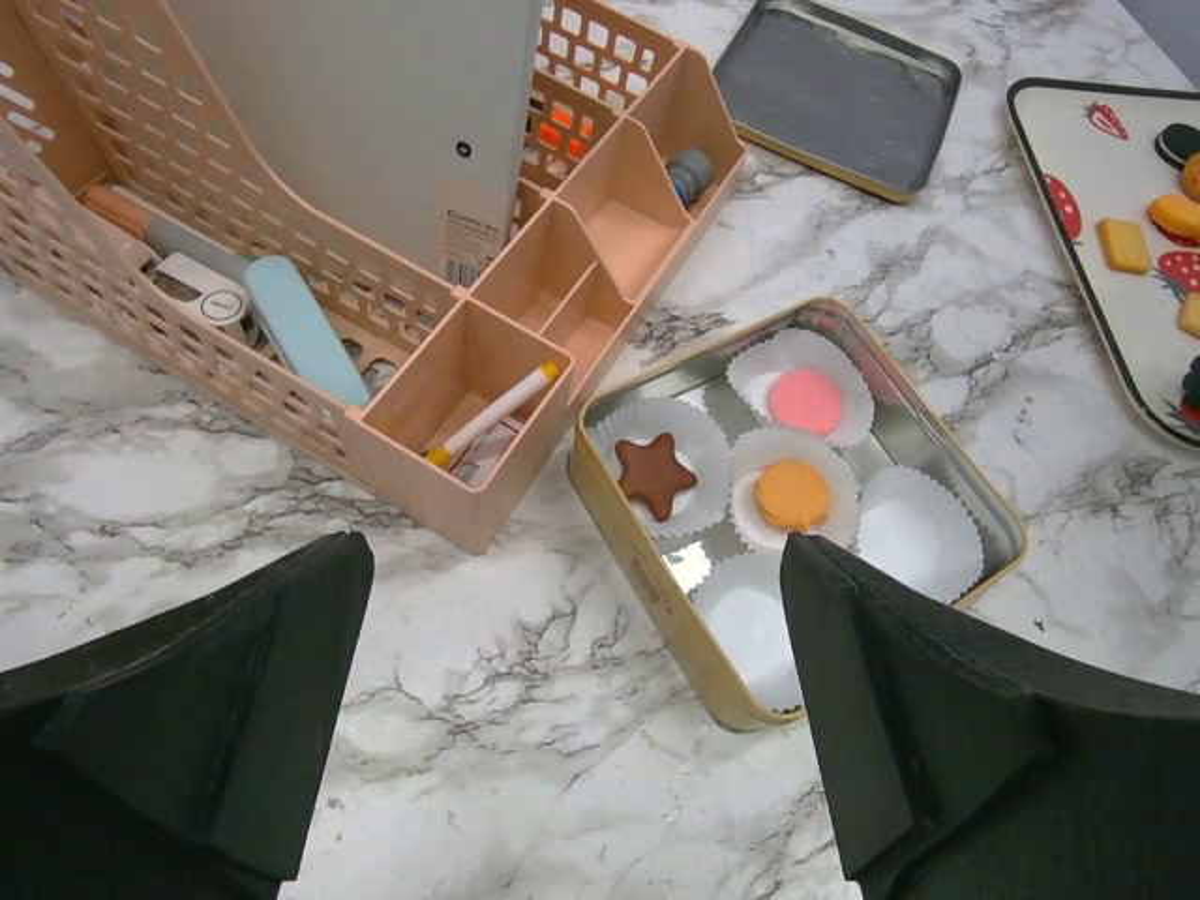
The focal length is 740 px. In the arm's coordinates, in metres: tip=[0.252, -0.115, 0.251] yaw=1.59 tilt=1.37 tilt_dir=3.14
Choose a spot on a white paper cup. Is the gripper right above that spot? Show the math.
White paper cup: pixel (919, 535)
Where the gripper would land: (522, 725)
Error right in the image ≈ 0.218 m
Error up in the image ≈ 0.105 m
Image right, in the arm's axes = (cos(yaw), sin(yaw)) = (cos(1.59), sin(1.59)) = (-0.019, 1.000)
Image up, in the arm's axes = (-sin(yaw), cos(yaw)) = (-1.000, -0.019)
Move = error right × image right + error up × image up = 0.218 × (-0.019, 1.000) + 0.105 × (-1.000, -0.019) = (-0.109, 0.216) m
New position = tip + move = (0.252, -0.115) + (-0.109, 0.216) = (0.143, 0.101) m
Distance to move = √((-0.109)² + 0.216²) = 0.242 m
Lined up (within 0.02 m)? 0.242 ≥ 0.02, so no
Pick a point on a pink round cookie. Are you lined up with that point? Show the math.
Pink round cookie: pixel (807, 398)
Where the gripper would land: (522, 725)
Error right in the image ≈ 0.161 m
Error up in the image ≈ 0.189 m
Image right, in the arm's axes = (cos(yaw), sin(yaw)) = (cos(1.59), sin(1.59)) = (-0.019, 1.000)
Image up, in the arm's axes = (-sin(yaw), cos(yaw)) = (-1.000, -0.019)
Move = error right × image right + error up × image up = 0.161 × (-0.019, 1.000) + 0.189 × (-1.000, -0.019) = (-0.192, 0.157) m
New position = tip + move = (0.252, -0.115) + (-0.192, 0.157) = (0.060, 0.042) m
Distance to move = √((-0.192)² + 0.157²) = 0.248 m
Lined up (within 0.02 m)? 0.248 ≥ 0.02, so no
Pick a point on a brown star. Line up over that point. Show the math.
Brown star: pixel (657, 477)
Where the gripper would land: (522, 725)
Error right in the image ≈ 0.065 m
Error up in the image ≈ 0.129 m
Image right, in the arm's axes = (cos(yaw), sin(yaw)) = (cos(1.59), sin(1.59)) = (-0.019, 1.000)
Image up, in the arm's axes = (-sin(yaw), cos(yaw)) = (-1.000, -0.019)
Move = error right × image right + error up × image up = 0.065 × (-0.019, 1.000) + 0.129 × (-1.000, -0.019) = (-0.130, 0.063) m
New position = tip + move = (0.252, -0.115) + (-0.130, 0.063) = (0.122, -0.052) m
Distance to move = √((-0.130)² + 0.063²) = 0.144 m
Lined up to begin with (within 0.02 m)? 0.144 ≥ 0.02, so no
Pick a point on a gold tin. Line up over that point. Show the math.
Gold tin: pixel (910, 435)
Where the gripper would land: (522, 725)
Error right in the image ≈ 0.209 m
Error up in the image ≈ 0.155 m
Image right, in the arm's axes = (cos(yaw), sin(yaw)) = (cos(1.59), sin(1.59)) = (-0.019, 1.000)
Image up, in the arm's axes = (-sin(yaw), cos(yaw)) = (-1.000, -0.019)
Move = error right × image right + error up × image up = 0.209 × (-0.019, 1.000) + 0.155 × (-1.000, -0.019) = (-0.159, 0.206) m
New position = tip + move = (0.252, -0.115) + (-0.159, 0.206) = (0.093, 0.091) m
Distance to move = √((-0.159)² + 0.206²) = 0.260 m
Lined up to begin with (within 0.02 m)? 0.260 ≥ 0.02, so no
